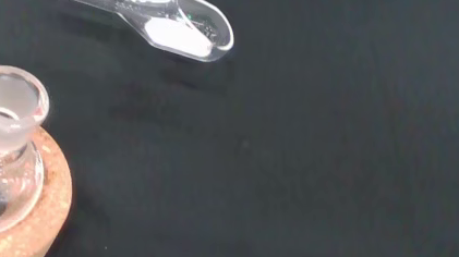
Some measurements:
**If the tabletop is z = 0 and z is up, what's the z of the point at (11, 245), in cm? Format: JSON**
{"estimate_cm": 3.3}

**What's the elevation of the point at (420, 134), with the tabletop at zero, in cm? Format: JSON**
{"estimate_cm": 0.0}

